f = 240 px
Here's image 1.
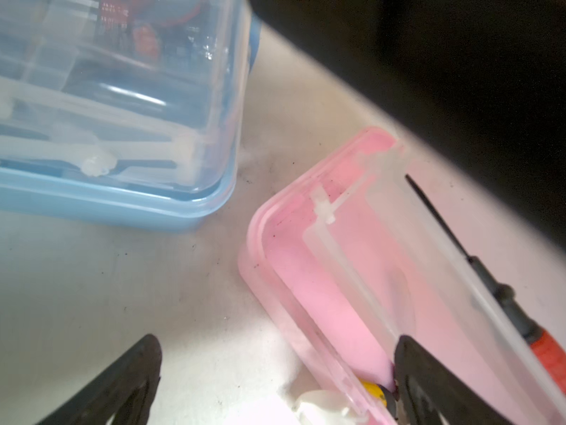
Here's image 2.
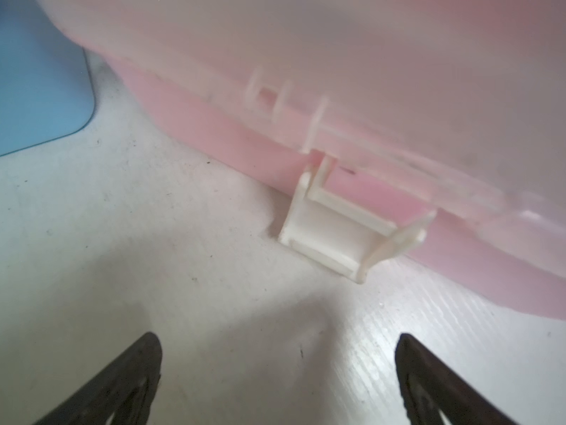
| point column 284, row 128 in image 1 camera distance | 24 cm |
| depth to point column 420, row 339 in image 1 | 23 cm |
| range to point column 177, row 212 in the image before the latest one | 11 cm |
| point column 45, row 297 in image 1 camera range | 13 cm |
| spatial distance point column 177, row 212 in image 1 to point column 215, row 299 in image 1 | 9 cm |
